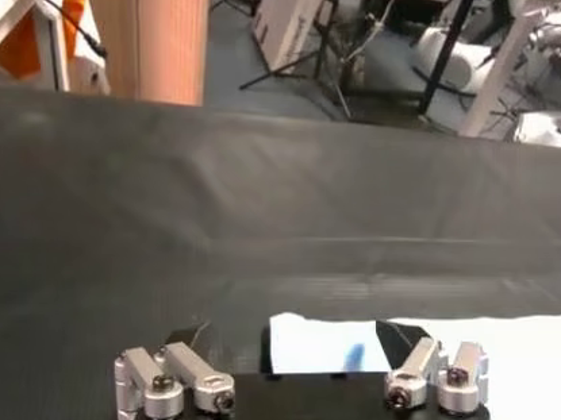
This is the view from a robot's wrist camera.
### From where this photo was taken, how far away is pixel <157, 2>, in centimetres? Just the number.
141.0

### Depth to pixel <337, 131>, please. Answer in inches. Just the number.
15.9

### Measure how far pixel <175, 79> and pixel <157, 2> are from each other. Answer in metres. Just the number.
0.239

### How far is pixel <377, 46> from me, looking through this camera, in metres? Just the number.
3.198

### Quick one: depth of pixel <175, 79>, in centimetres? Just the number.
143.5

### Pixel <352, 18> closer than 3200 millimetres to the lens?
Yes

